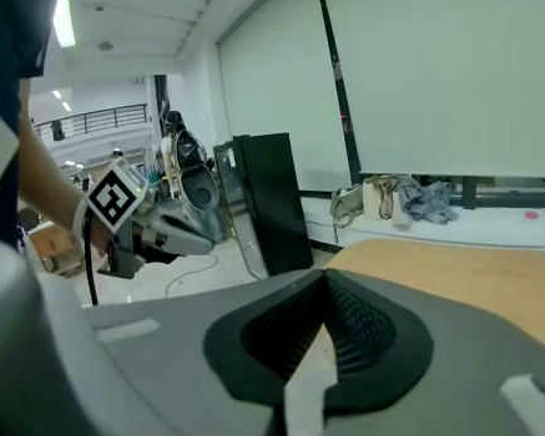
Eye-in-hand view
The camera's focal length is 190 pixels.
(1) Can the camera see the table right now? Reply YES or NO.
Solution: YES
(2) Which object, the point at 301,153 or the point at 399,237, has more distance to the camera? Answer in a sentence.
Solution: Seen from the camera, of the point at 301,153 and the point at 399,237 the further one is the point at 301,153.
